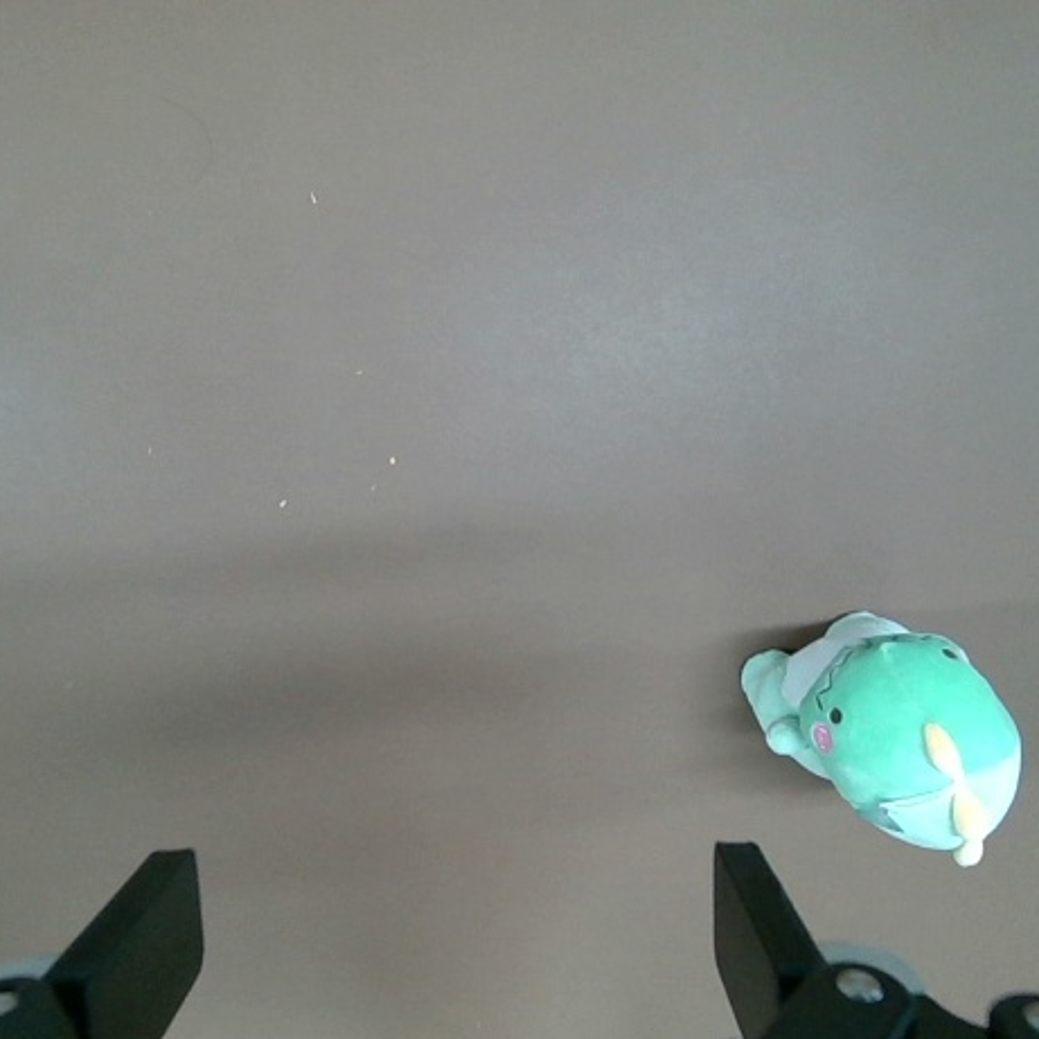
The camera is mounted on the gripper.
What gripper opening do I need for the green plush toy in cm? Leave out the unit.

9.7

